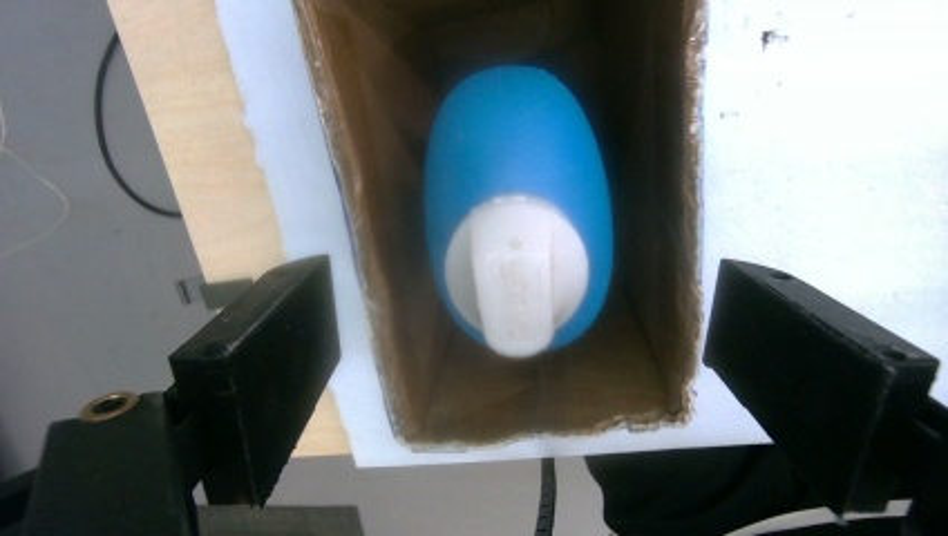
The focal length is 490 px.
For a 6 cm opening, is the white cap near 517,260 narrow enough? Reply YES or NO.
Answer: YES
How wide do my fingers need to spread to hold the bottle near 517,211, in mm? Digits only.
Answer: 49
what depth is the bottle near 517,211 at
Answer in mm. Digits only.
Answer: 106
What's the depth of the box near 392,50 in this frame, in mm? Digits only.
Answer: 194
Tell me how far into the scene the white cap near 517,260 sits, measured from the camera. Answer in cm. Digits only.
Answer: 10.0
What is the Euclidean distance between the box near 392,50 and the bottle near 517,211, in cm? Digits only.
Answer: 12.3
